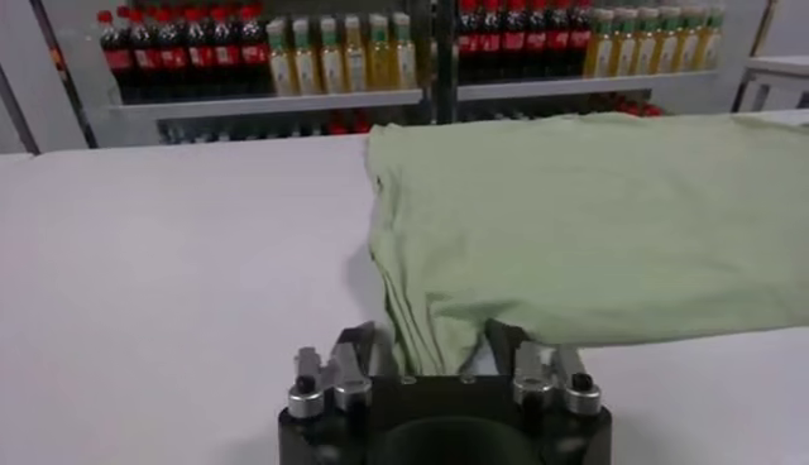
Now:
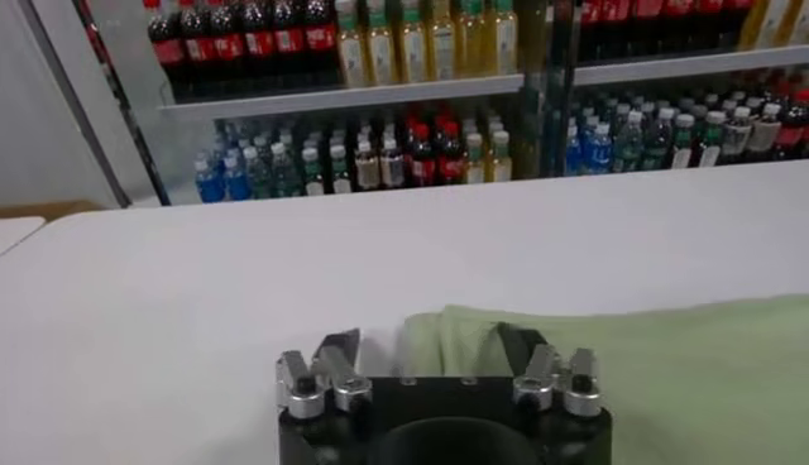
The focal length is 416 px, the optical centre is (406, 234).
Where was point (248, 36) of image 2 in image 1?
[191, 49]
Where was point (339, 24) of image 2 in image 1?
[270, 44]
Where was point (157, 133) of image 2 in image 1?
[105, 129]
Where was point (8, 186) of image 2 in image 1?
out of view
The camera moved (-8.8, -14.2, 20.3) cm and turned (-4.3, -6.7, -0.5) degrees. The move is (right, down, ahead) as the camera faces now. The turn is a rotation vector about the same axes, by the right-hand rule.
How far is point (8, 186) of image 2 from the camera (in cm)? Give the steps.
Match in image 1: out of view, so can't triangulate
Depth by eye ≈ 182.6 cm
